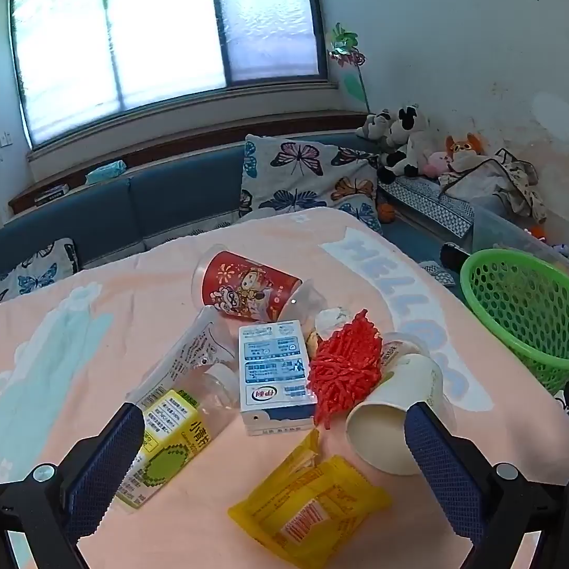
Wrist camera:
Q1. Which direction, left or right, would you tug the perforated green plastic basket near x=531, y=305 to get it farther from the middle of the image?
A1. right

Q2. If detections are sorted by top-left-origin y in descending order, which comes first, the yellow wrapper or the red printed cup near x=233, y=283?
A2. the yellow wrapper

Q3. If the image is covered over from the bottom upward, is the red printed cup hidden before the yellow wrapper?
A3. no

